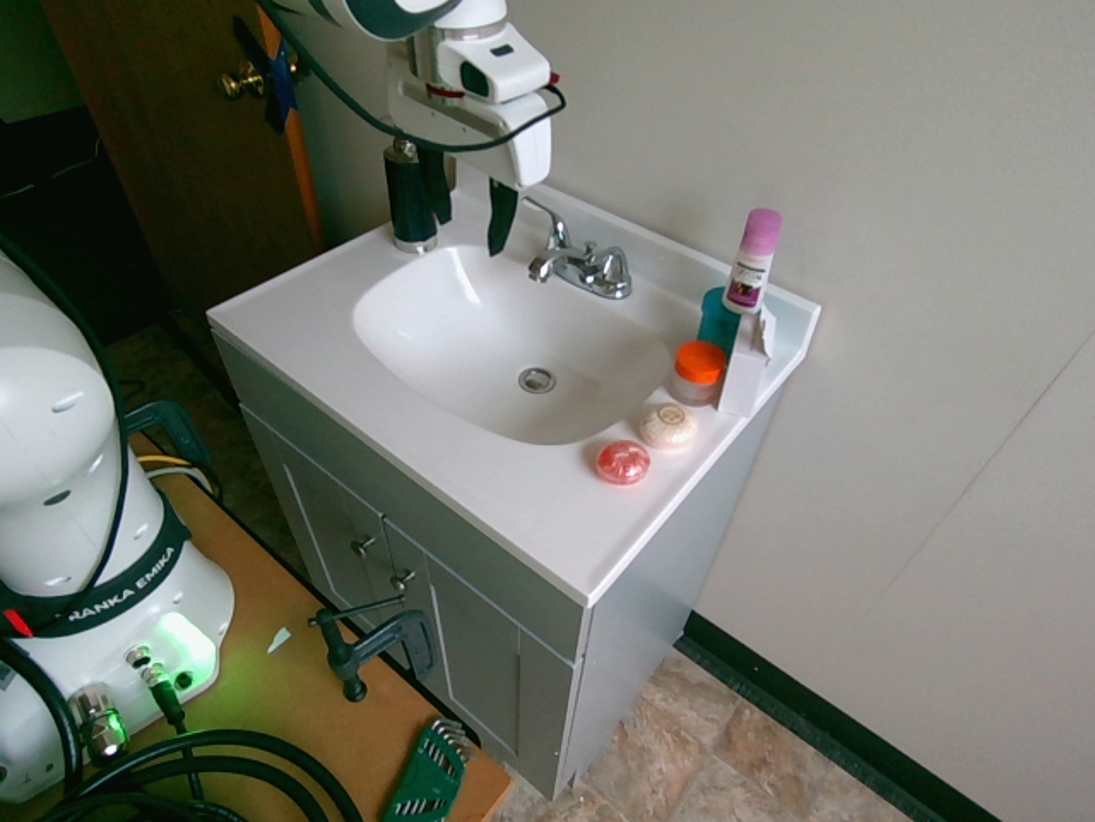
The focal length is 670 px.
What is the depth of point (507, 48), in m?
0.546
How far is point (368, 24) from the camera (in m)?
0.466
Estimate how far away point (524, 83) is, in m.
0.542
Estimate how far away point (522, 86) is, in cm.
54.2
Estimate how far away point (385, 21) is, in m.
0.463
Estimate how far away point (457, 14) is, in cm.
52.6
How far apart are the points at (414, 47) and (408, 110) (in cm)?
9.9
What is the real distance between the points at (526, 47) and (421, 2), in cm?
11.7
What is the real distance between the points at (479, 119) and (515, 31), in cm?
7.5
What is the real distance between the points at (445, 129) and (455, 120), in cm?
2.0
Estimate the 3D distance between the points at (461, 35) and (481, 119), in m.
0.069
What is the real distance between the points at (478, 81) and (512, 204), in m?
0.130
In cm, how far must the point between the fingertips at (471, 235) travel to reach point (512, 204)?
8.1
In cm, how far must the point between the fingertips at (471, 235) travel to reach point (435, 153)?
8.9
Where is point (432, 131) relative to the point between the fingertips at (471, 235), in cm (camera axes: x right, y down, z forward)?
-2.9, -8.0, -7.5
